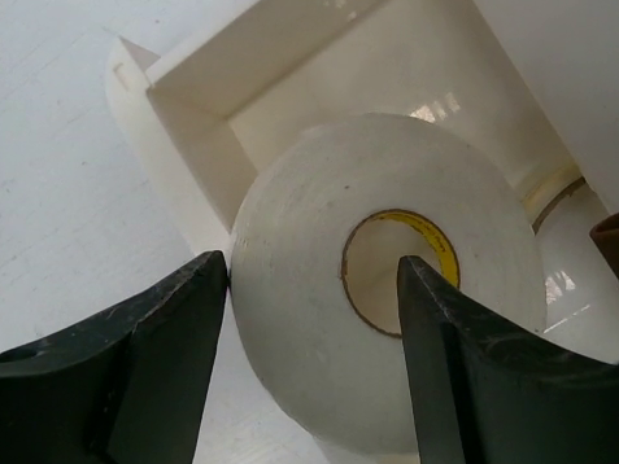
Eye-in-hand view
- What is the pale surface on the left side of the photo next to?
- The open white box
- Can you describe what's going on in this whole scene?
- Two dark gripper fingers come in from the bottom of the view, with one at the outer edge of a big whitish roll and the other over its hollow centre. The roll has a brown core with yellow on the inside, and it overlaps an open white box or tray. Part of another similar roll shows at the right, and a pale surface fills the left.
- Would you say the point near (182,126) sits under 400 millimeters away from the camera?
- yep
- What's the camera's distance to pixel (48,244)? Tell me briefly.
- Roughly 259 millimeters from the viewpoint.
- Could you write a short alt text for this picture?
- A dark two-fingered gripper reaches around a large pale roll of tape at an open white box.
